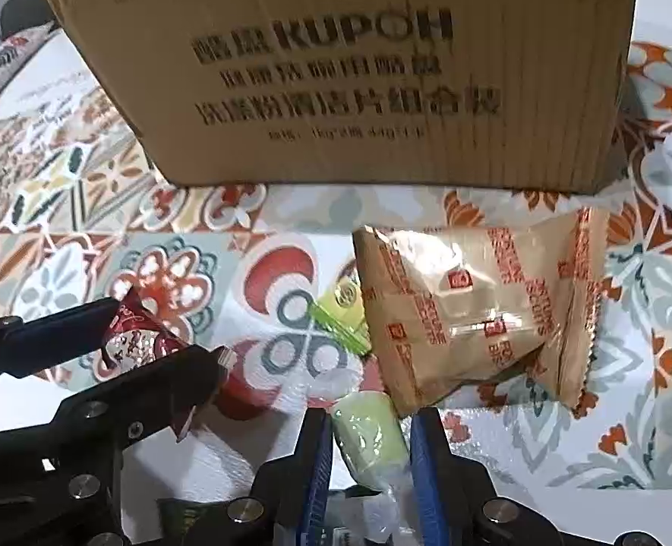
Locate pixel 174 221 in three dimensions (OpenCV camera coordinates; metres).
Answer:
(-0.092, -0.030, 0.253)

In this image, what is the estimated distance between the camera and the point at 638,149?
0.653ft

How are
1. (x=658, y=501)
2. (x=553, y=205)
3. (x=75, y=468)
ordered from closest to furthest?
(x=75, y=468)
(x=658, y=501)
(x=553, y=205)

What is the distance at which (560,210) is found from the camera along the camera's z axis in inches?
7.55

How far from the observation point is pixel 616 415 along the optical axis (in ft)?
0.46

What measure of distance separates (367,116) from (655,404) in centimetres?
15.9

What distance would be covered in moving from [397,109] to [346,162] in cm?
4.4

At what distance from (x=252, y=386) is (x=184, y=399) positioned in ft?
0.18

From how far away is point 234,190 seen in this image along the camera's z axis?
0.828 ft

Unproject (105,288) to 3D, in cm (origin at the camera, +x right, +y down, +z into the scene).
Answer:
(-12.9, 0.8, 24.0)

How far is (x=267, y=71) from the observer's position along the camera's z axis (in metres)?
0.17

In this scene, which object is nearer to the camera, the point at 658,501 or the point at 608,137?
the point at 658,501

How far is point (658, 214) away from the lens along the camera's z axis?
0.578 ft

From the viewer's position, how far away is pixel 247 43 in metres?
0.16

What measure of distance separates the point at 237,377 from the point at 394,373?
70 mm

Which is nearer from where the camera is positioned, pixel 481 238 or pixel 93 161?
pixel 481 238

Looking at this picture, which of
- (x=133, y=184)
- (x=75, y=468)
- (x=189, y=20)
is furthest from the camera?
(x=133, y=184)

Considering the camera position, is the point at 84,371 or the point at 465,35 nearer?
the point at 465,35

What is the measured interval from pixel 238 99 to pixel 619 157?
0.605ft

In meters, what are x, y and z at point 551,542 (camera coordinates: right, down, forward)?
(0.035, 0.044, 0.061)

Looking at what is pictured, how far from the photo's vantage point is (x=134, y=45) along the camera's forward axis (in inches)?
6.78

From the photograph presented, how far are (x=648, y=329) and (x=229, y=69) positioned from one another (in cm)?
19.7

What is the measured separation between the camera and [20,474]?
8.0cm
